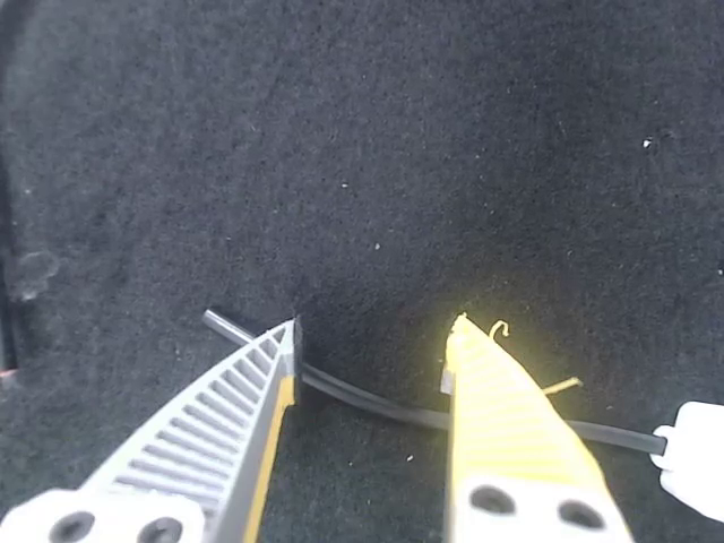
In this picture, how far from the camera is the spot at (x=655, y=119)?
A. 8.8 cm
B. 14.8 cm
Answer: B
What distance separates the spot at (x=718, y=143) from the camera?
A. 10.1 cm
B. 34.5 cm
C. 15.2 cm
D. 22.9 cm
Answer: C
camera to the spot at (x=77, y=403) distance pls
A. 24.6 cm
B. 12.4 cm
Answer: B
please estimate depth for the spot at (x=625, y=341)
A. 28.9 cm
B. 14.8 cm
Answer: B
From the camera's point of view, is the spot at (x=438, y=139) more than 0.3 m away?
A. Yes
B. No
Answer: B
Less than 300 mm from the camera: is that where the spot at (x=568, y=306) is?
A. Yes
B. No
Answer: A
